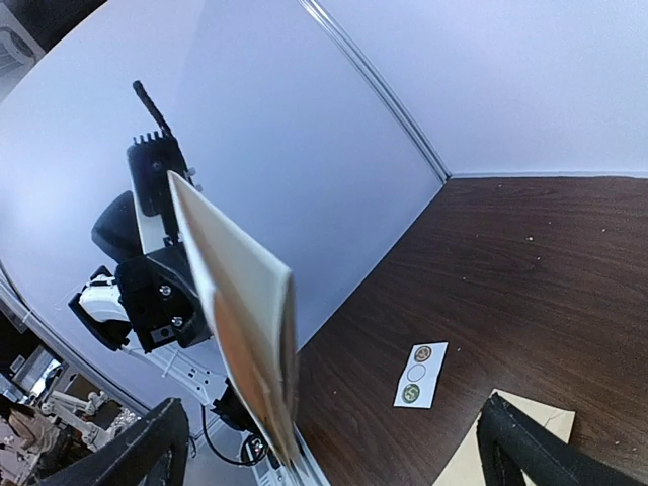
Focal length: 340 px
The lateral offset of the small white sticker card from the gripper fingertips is 13.4 cm to the right.
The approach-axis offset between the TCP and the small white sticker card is 29.3 cm.
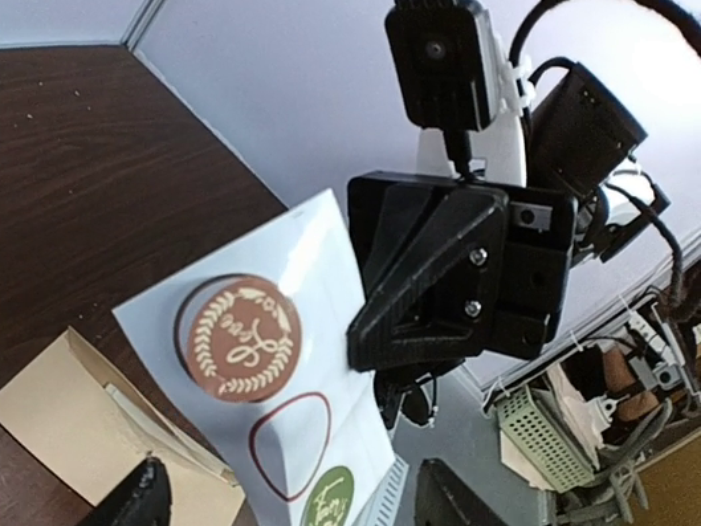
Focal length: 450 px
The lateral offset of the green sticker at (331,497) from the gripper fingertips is 1.2 cm to the right.
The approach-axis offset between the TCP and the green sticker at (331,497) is 1.9 cm.
